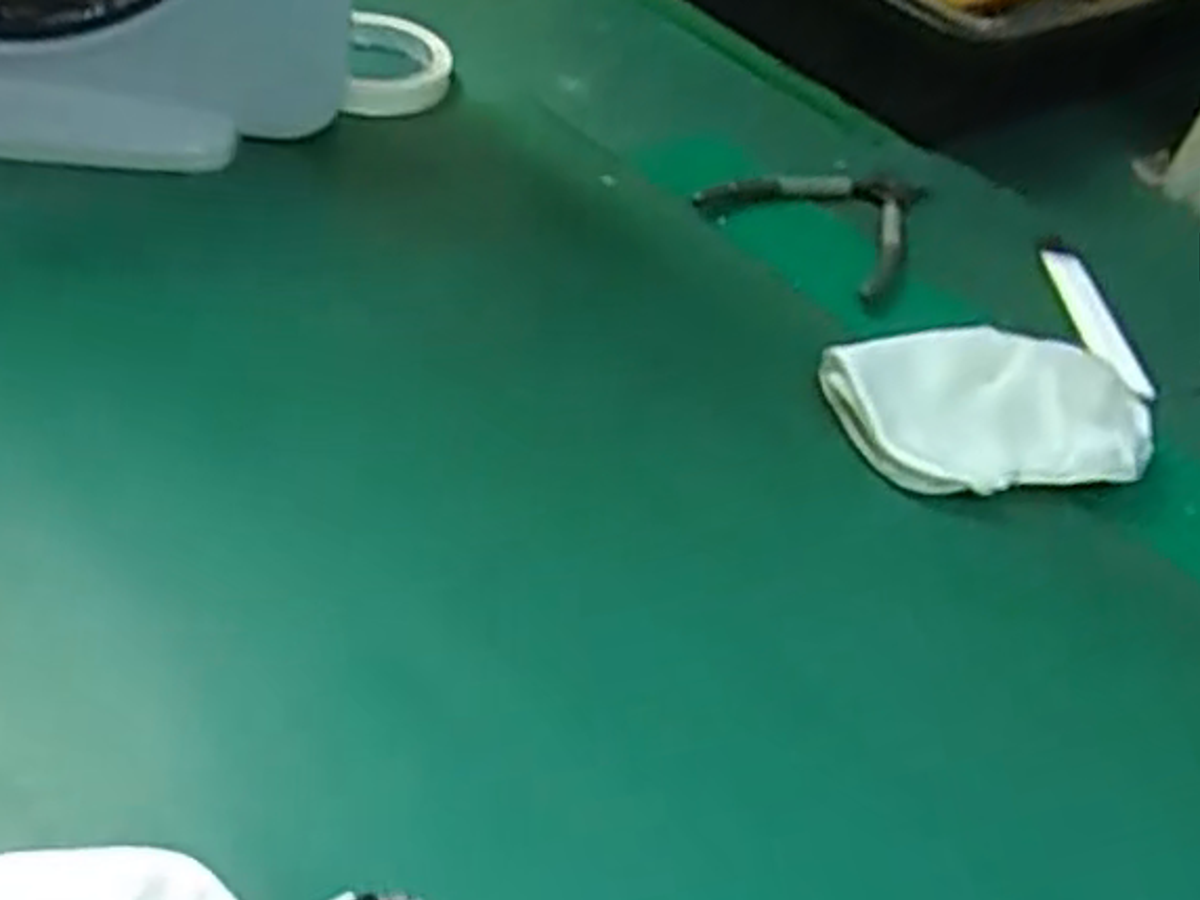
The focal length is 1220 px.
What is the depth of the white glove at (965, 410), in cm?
53.6
